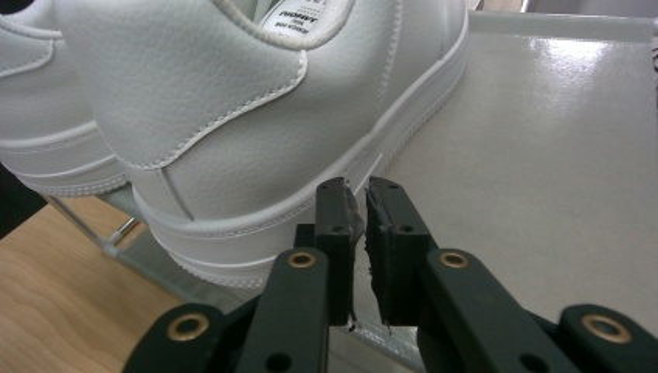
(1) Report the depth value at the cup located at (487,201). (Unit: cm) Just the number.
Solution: not visible
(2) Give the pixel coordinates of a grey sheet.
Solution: (542,156)
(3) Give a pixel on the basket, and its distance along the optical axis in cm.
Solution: no basket in this image
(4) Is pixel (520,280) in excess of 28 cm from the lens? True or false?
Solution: false
